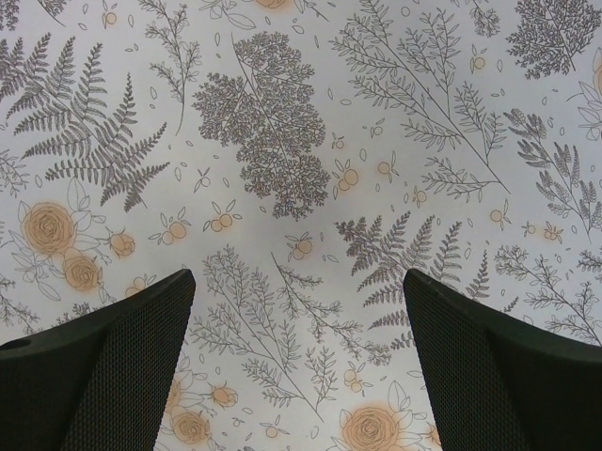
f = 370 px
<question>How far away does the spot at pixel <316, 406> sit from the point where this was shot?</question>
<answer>around 11.2 inches</answer>
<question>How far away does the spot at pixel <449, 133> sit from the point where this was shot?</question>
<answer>around 10.2 inches</answer>
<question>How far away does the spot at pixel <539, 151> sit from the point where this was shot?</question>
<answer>around 10.2 inches</answer>
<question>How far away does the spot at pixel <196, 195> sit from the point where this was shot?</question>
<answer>around 10.6 inches</answer>
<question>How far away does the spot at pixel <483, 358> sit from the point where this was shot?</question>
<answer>around 3.3 inches</answer>
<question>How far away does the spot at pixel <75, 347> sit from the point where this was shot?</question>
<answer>around 2.9 inches</answer>
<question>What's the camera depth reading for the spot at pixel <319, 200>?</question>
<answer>around 10.5 inches</answer>
